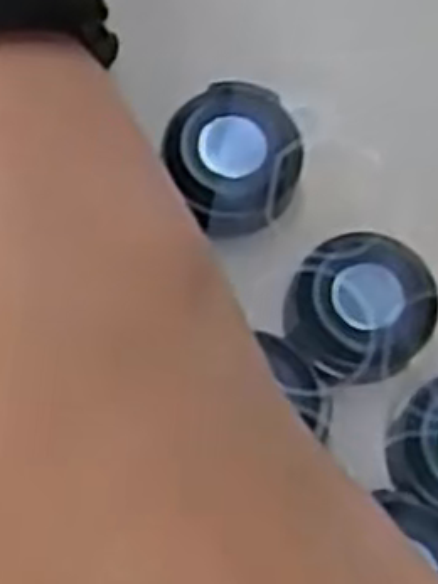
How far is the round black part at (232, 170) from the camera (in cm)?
23.1
